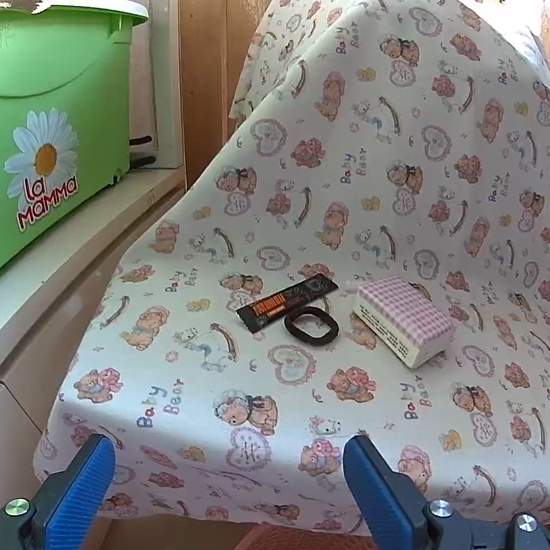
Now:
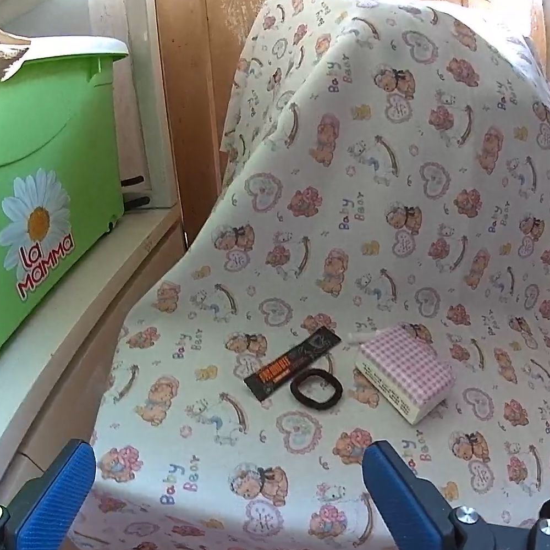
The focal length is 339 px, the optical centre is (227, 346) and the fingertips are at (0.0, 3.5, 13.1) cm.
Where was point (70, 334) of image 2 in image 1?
[63, 266]
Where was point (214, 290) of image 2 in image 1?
[212, 234]
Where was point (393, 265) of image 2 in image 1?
[393, 223]
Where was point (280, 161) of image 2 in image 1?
[286, 110]
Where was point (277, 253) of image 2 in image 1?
[278, 201]
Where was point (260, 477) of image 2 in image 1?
[249, 404]
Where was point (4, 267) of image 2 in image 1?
[7, 194]
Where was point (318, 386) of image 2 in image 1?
[313, 324]
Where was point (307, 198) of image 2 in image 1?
[310, 149]
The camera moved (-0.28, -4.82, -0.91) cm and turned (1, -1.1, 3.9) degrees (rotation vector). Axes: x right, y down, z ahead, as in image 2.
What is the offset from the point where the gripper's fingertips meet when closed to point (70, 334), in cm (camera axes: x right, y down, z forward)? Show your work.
In image 1: (63, 266)
Lens distortion: too large to triangulate
Depth by eye ≈ 29.8 cm
Right of the camera ≈ -15.0 cm
Down from the camera ≈ -1.2 cm
Offset = (right, down, depth) − fingertips = (-15.0, -1.2, 29.8) − (0.0, 3.5, 13.1) = (-15.0, -4.7, 16.7) cm
Between the fingers? no
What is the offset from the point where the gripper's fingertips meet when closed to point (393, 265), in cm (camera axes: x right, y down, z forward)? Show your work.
In image 1: (393, 223)
Lens distortion: too large to triangulate
Depth by eye ≈ 29.8 cm
Right of the camera ≈ 16.4 cm
Down from the camera ≈ -8.0 cm
Offset = (right, down, depth) − fingertips = (16.4, -8.0, 29.8) − (0.0, 3.5, 13.1) = (16.4, -11.5, 16.7) cm
Between the fingers? no
